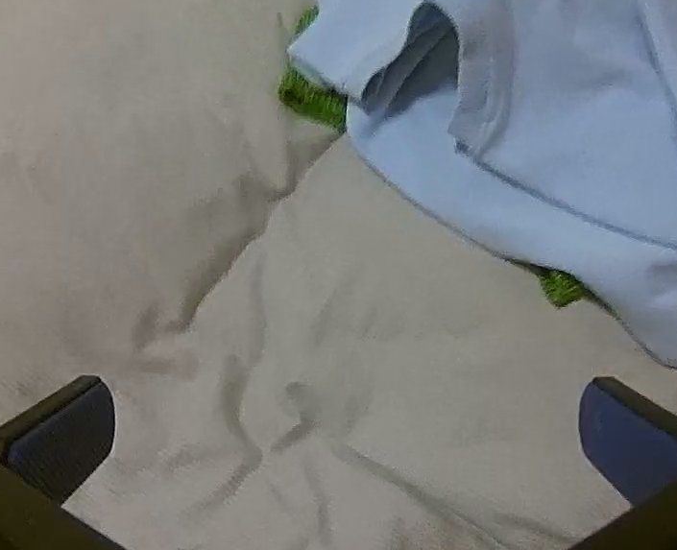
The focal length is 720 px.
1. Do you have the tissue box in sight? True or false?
False
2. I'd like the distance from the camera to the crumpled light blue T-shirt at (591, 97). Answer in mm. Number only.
391
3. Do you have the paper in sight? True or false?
False
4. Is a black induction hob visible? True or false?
False
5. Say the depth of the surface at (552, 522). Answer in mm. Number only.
384
